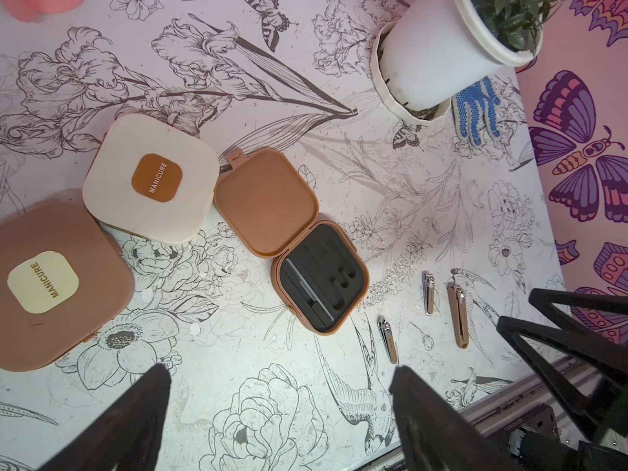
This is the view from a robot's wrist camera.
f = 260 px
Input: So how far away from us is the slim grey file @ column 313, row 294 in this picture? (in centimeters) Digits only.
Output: 31.4
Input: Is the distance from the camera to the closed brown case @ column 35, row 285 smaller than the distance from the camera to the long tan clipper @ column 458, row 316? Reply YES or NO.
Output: YES.
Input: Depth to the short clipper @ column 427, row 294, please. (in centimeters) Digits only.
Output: 41.2
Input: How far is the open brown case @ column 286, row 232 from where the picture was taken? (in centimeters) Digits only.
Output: 31.9
